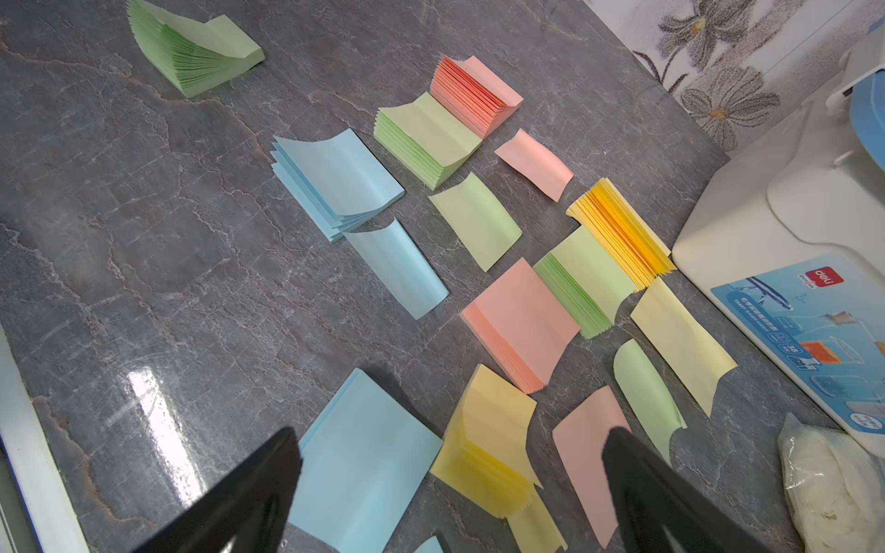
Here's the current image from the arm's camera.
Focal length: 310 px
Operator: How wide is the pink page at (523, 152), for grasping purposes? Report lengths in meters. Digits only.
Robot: 0.040
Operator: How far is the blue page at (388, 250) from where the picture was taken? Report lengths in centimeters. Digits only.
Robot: 26.9
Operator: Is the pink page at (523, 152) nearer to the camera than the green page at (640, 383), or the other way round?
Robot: green page
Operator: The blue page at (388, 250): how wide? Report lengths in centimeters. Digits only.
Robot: 4.1
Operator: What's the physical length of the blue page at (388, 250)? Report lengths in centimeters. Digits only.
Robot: 8.1
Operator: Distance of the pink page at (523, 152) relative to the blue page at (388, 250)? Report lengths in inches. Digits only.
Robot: 7.4
